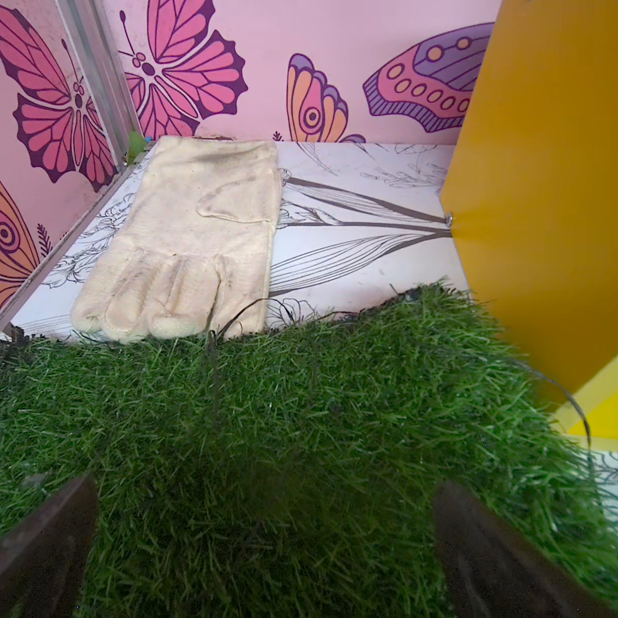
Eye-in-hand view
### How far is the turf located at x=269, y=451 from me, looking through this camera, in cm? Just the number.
15.2

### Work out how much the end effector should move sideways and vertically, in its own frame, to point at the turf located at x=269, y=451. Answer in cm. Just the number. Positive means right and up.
(0.4, -3.5)

